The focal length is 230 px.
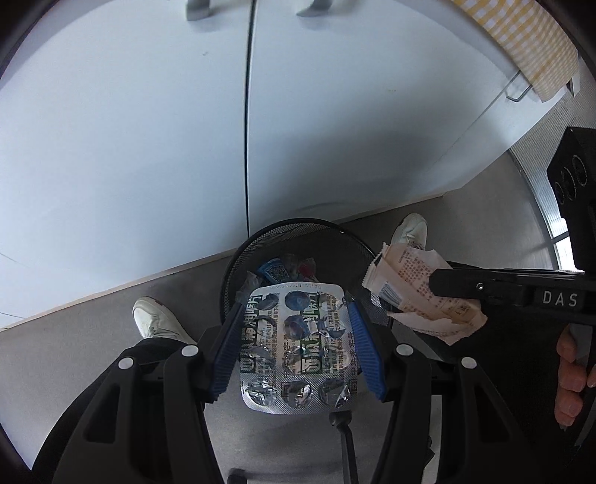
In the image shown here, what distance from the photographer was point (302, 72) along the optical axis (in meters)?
0.145

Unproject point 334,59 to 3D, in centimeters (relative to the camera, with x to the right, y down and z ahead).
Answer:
(3.0, -15.0, 13.8)

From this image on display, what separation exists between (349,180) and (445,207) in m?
0.608

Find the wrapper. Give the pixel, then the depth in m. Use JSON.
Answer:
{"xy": [414, 283], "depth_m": 0.155}

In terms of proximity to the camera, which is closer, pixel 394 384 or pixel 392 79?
pixel 394 384

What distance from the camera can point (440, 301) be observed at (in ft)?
0.445

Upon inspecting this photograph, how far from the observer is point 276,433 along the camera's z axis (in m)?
0.432

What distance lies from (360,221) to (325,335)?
0.568 meters

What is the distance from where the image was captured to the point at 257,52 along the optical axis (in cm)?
11.5

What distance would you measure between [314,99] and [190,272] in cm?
47.3

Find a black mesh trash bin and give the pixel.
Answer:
(257, 242)

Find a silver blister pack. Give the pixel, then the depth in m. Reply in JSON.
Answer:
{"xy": [298, 346], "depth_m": 0.105}

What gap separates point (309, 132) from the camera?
22.7 centimetres

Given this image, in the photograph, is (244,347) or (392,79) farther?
(392,79)

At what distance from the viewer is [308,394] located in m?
0.092

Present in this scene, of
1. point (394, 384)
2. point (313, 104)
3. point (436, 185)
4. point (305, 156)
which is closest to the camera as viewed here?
point (394, 384)

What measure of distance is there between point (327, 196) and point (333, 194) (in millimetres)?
11

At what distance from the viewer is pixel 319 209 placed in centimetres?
46.3

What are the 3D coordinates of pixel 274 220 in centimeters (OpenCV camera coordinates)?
(-4.4, -4.8, 42.9)

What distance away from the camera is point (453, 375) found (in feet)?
0.205
